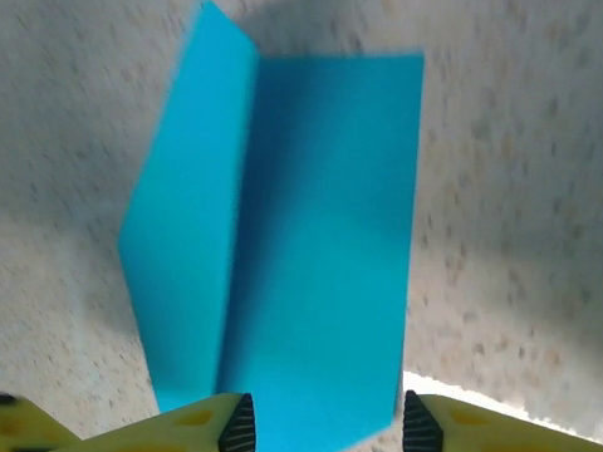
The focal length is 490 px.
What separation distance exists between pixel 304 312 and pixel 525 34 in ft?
0.31

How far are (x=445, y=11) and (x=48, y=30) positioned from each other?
20.1 centimetres

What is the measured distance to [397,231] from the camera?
0.409 ft

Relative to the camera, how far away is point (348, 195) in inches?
5.23

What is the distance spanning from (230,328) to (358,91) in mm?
93

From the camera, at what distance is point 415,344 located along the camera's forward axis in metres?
0.13

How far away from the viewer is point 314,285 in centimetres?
14.6

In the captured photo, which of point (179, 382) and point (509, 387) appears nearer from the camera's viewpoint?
point (509, 387)

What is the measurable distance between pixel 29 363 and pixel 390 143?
12.22 inches

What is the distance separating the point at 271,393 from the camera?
0.17 metres

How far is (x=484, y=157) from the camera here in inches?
4.22

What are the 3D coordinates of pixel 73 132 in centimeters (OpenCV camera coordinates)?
(-10.6, -4.4, 23.4)

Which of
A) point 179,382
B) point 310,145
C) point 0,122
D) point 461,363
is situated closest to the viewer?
point 461,363

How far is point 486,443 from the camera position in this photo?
0.07m

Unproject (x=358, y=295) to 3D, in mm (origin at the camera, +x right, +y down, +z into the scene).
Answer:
(16, 19, 136)

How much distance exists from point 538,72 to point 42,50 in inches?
9.16

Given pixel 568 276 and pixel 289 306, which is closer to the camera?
pixel 568 276

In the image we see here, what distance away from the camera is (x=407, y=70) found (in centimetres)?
11.6

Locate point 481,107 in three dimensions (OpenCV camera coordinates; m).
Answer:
(0.039, -0.026, 0.106)

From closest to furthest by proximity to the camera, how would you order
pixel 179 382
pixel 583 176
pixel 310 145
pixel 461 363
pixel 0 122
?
pixel 583 176 → pixel 461 363 → pixel 310 145 → pixel 179 382 → pixel 0 122

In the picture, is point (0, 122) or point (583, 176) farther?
point (0, 122)

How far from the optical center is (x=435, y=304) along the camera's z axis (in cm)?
12.1

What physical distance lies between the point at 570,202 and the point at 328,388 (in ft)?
0.29
